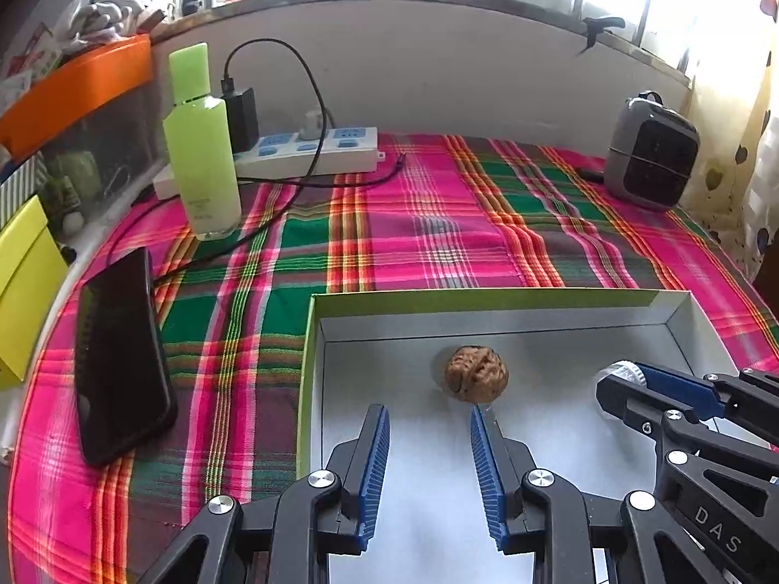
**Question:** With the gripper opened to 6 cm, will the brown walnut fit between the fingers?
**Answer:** Yes.

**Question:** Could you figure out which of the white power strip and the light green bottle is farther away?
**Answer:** The white power strip.

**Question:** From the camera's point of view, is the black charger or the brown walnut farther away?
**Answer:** The black charger.

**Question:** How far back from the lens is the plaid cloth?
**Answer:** 24.5 cm.

